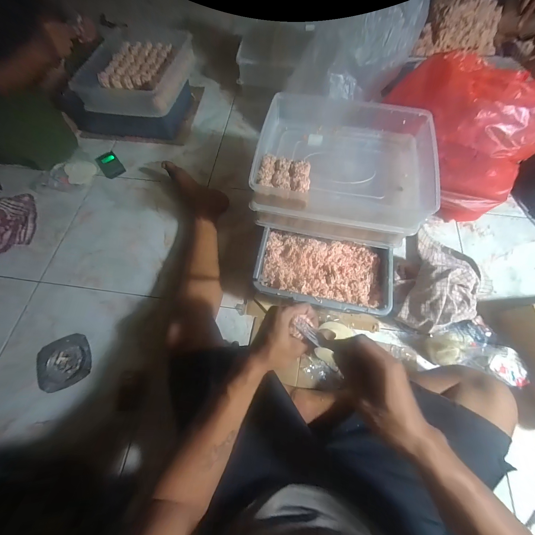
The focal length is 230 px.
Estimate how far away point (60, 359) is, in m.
0.55
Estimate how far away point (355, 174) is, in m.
0.47
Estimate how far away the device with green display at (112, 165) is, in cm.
80.7
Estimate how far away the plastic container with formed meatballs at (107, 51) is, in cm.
76.2
